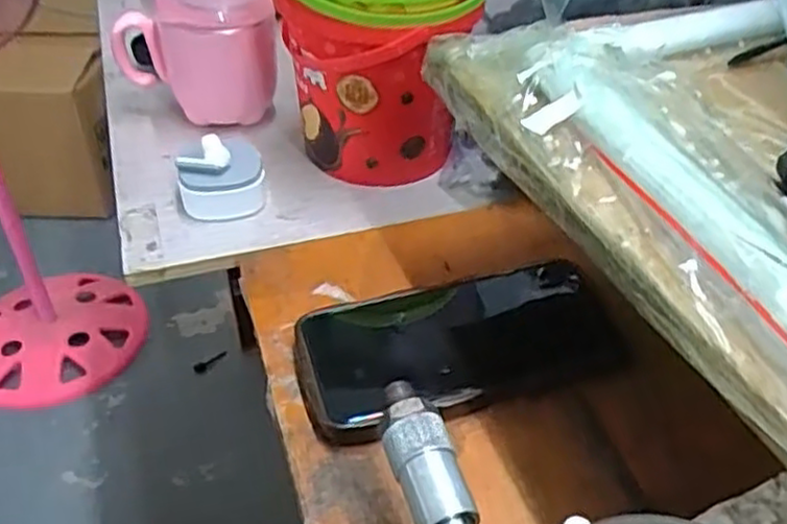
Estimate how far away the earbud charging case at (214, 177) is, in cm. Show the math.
Opposite edges: (177, 177), (265, 177)
Physical size ≈ 5.7 cm
Size in pixels = 265 − 177 = 88 px
Focal length ≈ 740 px
Distance = focal length × physical size / size in pixels = 740 × 5.7 / 88 = 47.9 cm
